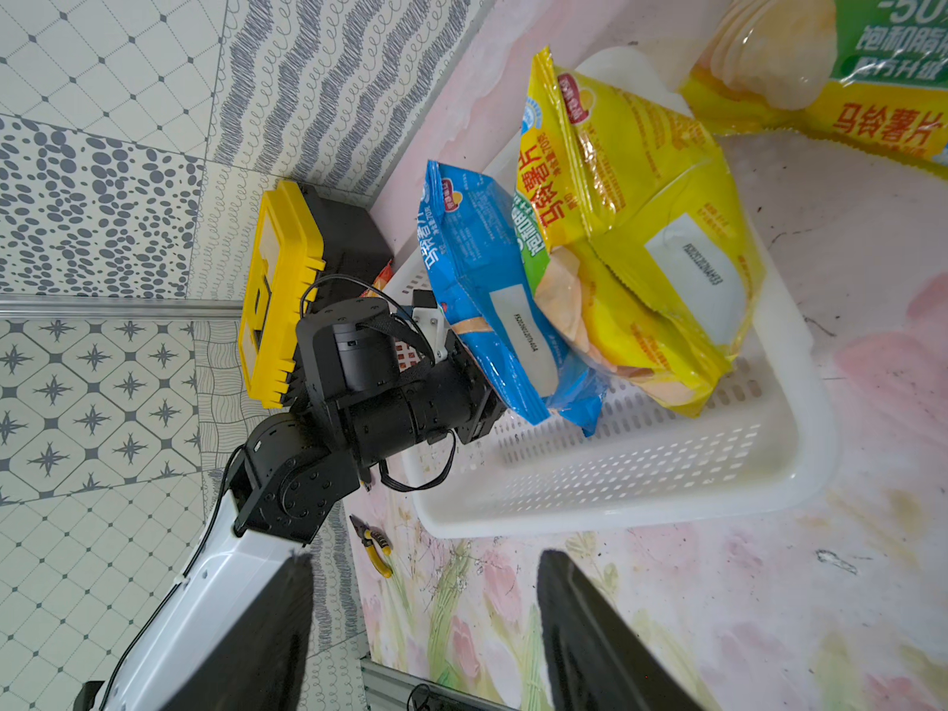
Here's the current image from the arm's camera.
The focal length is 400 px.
Does moving the white perforated plastic basket near [661, 467] to the image centre require decreasing its x-coordinate?
yes
If this image were projected onto a see-through screen, is the white perforated plastic basket near [661, 467] on the left or right for viewers on the projector's side?
right
To centre the yellow glossy chip bag near [625, 201] in the photo, should the camera be panned left or right?
right
